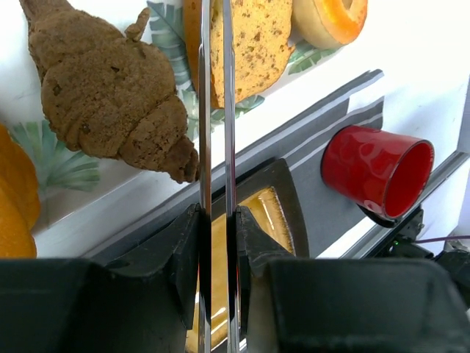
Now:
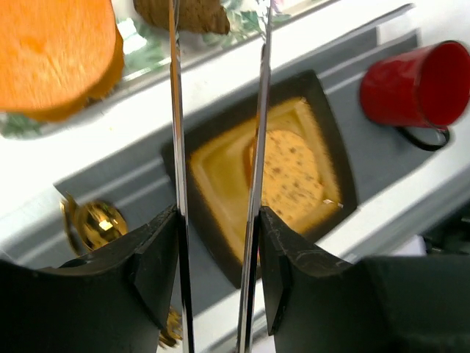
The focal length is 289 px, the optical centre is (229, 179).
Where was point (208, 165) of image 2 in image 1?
hidden
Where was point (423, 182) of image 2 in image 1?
[361, 226]
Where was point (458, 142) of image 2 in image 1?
hidden
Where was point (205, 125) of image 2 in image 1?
hidden
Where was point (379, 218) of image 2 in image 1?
hidden
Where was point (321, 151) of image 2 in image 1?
[280, 231]
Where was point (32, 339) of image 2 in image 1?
on the gripper
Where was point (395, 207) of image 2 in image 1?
[336, 252]
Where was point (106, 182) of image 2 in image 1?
hidden
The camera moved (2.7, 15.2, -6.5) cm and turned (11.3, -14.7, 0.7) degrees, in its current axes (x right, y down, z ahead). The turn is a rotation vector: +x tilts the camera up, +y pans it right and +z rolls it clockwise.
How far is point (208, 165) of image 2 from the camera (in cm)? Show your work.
In image 1: hidden, so can't triangulate
Depth ≈ 31.3 cm
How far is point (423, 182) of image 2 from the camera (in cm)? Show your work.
In image 1: (361, 226)
Lens distortion: small
Corrected for the turn = (361, 226) rotated by (-11.3, 14.7, -0.7) degrees = (479, 300)
Parallax in y = 300 − 182 = 118 px
Pixels from centre = 300 − 179 = 121 px
Depth = (focal length × move down − pixels from centre × move ahead) ÷ parallax = (289 × 15.2 − 121 × (-6.5)) ÷ 118 = (4392.8 − (-786.5)) ÷ 118 = 5179.3 ÷ 118 = 43.9 cm
